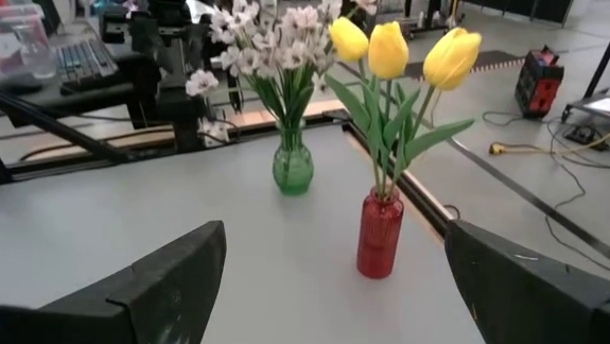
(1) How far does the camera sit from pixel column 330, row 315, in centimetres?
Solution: 43.0 centimetres
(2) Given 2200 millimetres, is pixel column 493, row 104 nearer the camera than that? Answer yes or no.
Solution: No
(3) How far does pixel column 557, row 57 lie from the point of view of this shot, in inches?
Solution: 107.5 inches
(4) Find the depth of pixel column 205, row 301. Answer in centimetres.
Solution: 8.8 centimetres
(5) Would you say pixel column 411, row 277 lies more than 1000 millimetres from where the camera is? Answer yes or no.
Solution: No
